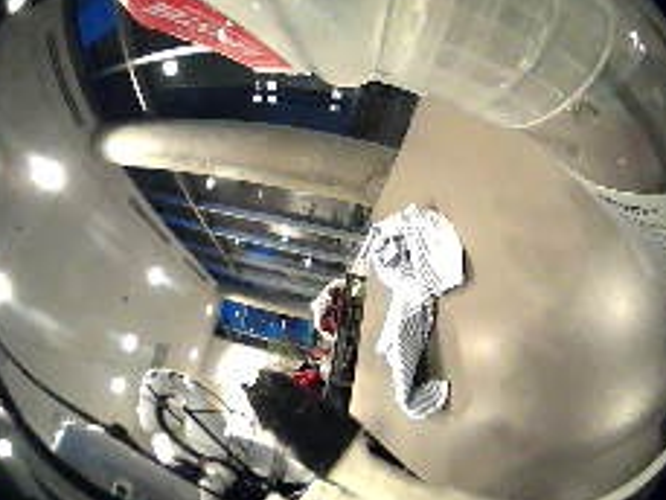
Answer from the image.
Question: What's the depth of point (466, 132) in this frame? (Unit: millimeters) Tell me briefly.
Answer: Maybe 352 mm.

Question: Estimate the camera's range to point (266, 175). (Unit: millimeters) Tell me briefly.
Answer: About 1938 mm from the camera.

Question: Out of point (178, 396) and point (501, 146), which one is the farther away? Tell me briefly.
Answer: Looks like point (178, 396).

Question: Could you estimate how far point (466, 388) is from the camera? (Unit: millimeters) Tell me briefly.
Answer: About 219 mm.

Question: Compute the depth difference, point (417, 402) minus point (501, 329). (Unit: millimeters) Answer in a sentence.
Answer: Point (417, 402) is farther by 63 mm.

